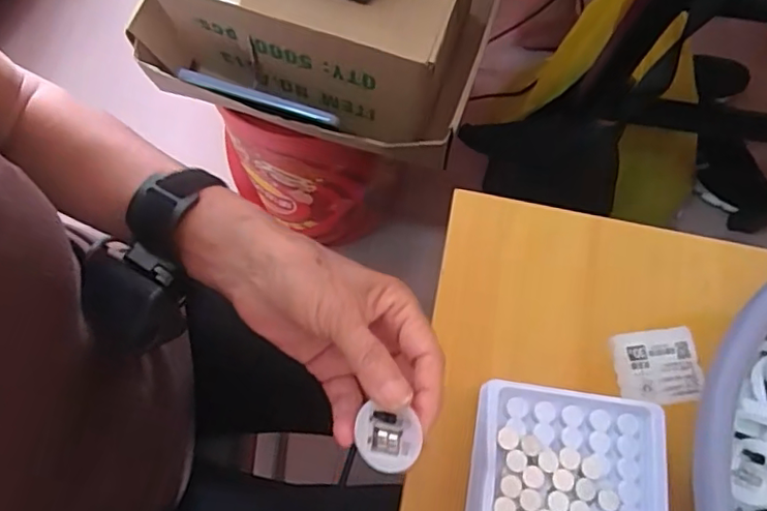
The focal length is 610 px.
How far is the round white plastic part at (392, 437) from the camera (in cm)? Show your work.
Endpoints: (374, 402), (374, 471)
Physical size ≈ 3.2 cm
Apparent size = 471 − 402 = 69 px
Distance = focal length × physical size ÷ apparent size = 610 × 3.2 ÷ 69 = 28.3 cm
